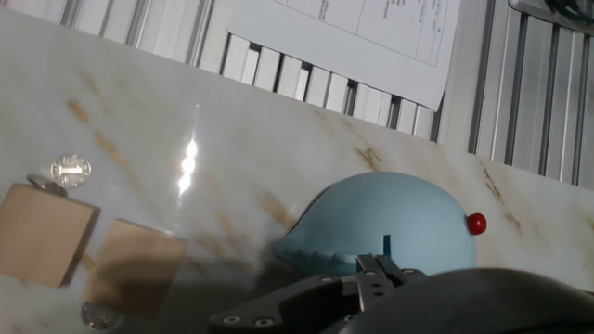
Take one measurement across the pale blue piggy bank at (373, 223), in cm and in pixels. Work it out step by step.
Physical span ≈ 13.8 cm
Edges: (296, 224), (485, 222)
Span in the image = √((485 − 296)² + (224 − 222)²) = 189 px
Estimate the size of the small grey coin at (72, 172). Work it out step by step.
Physical span ≈ 2.5 cm
Edges: (55, 161), (86, 181)
Span in the image = √((86 − 55)² + (181 − 161)²) = 37 px
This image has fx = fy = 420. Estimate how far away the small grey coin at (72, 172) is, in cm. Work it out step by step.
Distance = focal length × physical span ÷ span in the image = 420 × 2.5 ÷ 37 = 28.4 cm
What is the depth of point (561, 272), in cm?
43.0
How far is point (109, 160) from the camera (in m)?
0.31
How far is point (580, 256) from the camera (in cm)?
43.9
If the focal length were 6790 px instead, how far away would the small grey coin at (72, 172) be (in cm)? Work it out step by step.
Distance = focal length × physical span ÷ span in the image = 6790 × 2.5 ÷ 37 = 458.8 cm
